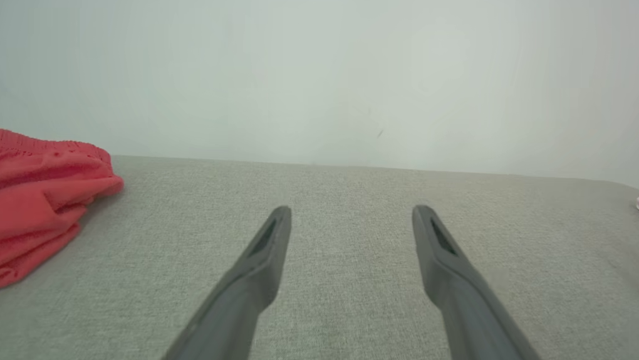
Work out how much farther the spot at pixel (x=535, y=167) lies from the camera than the spot at pixel (x=184, y=267) does. Round it. Tell me briefly.
0.41 m more distance.
camera to the spot at pixel (x=213, y=169) longer than camera to the spot at pixel (x=581, y=344)? Answer yes or no.
Yes.
What's the range from the camera to the spot at pixel (x=343, y=96)? Round it. Tell me briefly.
The depth is 0.53 m.
